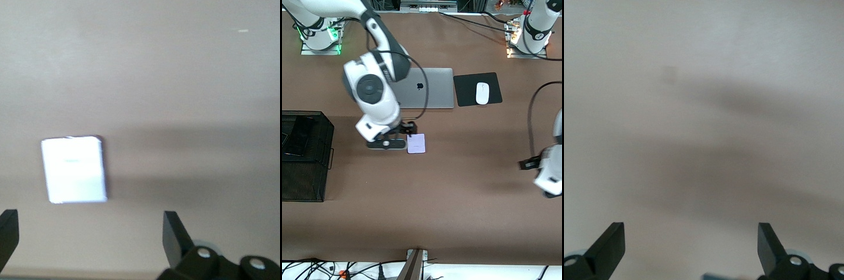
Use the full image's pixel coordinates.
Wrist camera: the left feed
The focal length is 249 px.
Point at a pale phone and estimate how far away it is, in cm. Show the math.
Location: (73, 170)
Edge pixels: (70, 136), (77, 202)
Span in pixels = sqrt((77 - 70)**2 + (202 - 136)**2) = 66 px
True span ~ 9.0 cm
Distance from the camera = focal length * true span / span in pixels = 249 * 9.0 / 66 = 34.0 cm
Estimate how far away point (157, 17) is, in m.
0.293
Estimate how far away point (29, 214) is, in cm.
34.5
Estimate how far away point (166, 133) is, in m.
0.312
